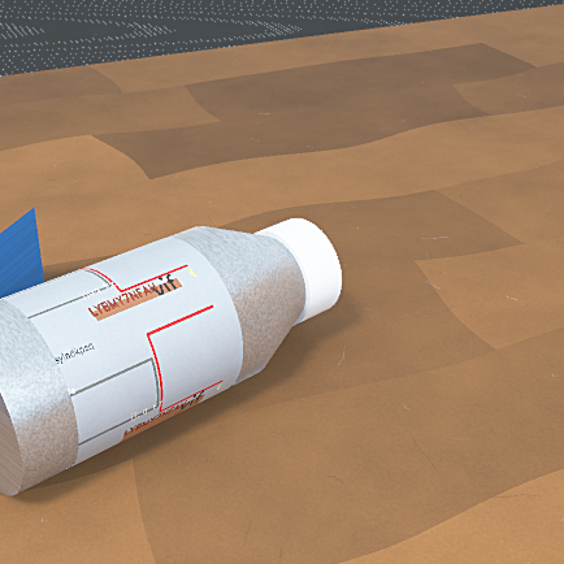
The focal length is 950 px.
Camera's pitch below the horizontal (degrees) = 29
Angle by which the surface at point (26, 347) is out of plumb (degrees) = 59
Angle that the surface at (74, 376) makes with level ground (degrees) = 59
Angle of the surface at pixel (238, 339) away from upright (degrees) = 9
